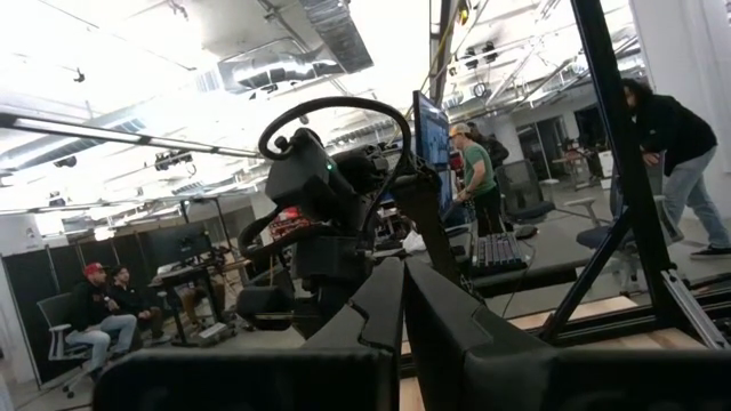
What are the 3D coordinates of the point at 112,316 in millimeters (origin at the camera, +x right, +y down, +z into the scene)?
(-2909, 1221, 4152)

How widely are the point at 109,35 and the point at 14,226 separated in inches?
106.72

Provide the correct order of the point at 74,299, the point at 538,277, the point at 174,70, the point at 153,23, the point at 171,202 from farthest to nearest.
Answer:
the point at 171,202 → the point at 74,299 → the point at 174,70 → the point at 153,23 → the point at 538,277

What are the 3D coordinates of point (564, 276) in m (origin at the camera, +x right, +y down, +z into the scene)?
(0.597, 0.206, 1.120)

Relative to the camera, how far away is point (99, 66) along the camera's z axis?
3.14 meters

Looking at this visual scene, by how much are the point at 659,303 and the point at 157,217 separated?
17.514 feet

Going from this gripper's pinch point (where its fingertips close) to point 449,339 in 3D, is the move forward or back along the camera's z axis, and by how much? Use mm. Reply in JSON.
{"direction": "back", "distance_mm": 46}

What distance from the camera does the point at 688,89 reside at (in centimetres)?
337.0

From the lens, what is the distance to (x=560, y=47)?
14.870 feet

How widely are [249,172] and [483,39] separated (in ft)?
11.50

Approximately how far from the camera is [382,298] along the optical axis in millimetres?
77

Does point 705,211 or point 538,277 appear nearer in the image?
point 538,277

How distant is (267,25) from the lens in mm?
3247

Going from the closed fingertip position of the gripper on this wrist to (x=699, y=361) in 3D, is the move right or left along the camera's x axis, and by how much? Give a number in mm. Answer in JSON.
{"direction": "right", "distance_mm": 21}

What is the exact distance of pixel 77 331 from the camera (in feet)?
13.27

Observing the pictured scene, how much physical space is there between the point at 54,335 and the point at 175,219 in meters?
1.76

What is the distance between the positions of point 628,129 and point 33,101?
430.3 centimetres

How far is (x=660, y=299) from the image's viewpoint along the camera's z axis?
0.74 m

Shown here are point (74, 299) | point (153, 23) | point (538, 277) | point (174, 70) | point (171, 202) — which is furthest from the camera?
point (171, 202)

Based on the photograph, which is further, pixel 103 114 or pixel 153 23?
pixel 103 114

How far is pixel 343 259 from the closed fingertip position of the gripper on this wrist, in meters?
0.21

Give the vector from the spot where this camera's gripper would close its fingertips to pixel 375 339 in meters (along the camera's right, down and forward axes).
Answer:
(-0.009, 0.002, -0.049)

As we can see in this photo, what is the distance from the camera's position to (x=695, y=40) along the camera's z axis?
327.6 centimetres

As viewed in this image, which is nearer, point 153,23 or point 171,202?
point 153,23

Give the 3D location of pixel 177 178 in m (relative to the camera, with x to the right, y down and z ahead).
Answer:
(-2.545, -0.407, 4.894)

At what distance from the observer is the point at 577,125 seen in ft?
15.21

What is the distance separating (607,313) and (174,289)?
15.227 ft
